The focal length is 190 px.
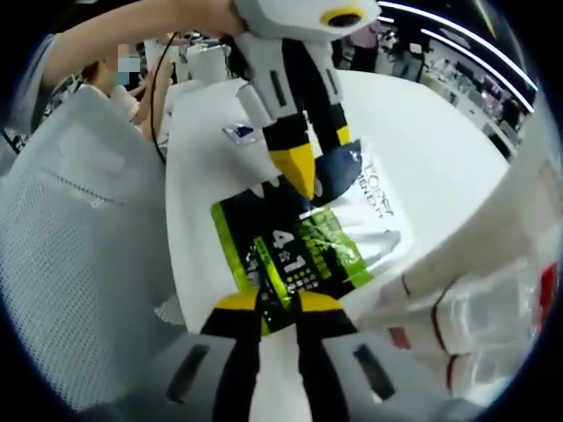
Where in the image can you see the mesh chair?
(80,221)

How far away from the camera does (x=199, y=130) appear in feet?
0.792

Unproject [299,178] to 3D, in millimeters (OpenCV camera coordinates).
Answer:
(14, -23, 131)

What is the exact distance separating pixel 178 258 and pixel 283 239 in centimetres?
9.2

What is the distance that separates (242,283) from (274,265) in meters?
0.028

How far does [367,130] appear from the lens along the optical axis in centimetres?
24.0

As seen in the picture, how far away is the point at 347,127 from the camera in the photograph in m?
0.149

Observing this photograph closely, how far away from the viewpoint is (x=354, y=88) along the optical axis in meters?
0.350

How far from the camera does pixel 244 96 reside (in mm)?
95

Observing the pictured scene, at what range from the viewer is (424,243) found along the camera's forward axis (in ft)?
0.456

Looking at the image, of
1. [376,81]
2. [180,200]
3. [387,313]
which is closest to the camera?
[387,313]

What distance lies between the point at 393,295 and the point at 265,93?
152 mm

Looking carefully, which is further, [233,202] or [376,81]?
[376,81]

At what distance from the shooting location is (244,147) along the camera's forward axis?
0.698 feet

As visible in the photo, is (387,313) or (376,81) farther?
(376,81)

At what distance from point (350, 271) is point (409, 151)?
0.693ft

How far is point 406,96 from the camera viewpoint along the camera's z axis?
37.9 centimetres

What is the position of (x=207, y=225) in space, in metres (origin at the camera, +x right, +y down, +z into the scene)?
(-0.065, 0.014, 0.155)
